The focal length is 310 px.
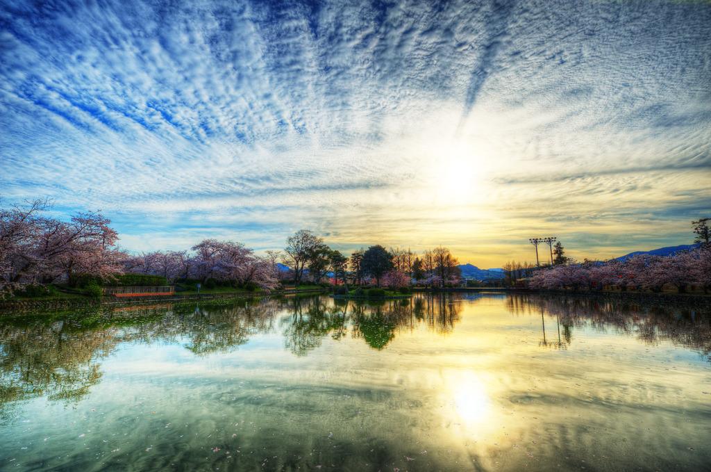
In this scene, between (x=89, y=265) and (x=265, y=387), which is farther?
(x=89, y=265)

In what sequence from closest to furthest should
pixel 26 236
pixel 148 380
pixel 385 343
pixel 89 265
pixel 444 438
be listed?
pixel 444 438, pixel 148 380, pixel 385 343, pixel 26 236, pixel 89 265

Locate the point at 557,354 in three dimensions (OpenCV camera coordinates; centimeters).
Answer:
(663, 390, 1025)

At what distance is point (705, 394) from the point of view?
6.65 metres

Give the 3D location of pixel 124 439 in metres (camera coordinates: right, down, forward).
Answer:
(-3.59, 3.16, 4.85)

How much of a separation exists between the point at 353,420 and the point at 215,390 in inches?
136

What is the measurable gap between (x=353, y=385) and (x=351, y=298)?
111 feet

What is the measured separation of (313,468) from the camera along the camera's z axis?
4.12 meters

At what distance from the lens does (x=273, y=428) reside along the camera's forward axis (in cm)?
518

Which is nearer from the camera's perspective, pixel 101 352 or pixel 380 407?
pixel 380 407

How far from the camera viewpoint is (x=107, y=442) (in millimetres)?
4762

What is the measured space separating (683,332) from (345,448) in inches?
690

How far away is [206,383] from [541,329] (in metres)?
15.0

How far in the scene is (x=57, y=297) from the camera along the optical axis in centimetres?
2233

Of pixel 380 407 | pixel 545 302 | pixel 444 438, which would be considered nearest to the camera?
pixel 444 438

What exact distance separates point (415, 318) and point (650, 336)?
36.9ft

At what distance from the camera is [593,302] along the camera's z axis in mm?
33750

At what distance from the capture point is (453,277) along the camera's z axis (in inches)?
3105

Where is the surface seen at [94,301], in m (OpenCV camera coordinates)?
(-20.84, 5.20, 24.88)

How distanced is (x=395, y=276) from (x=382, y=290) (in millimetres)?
14425

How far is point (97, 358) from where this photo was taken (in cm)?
945

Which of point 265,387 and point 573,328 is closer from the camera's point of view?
point 265,387

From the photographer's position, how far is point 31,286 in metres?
21.9
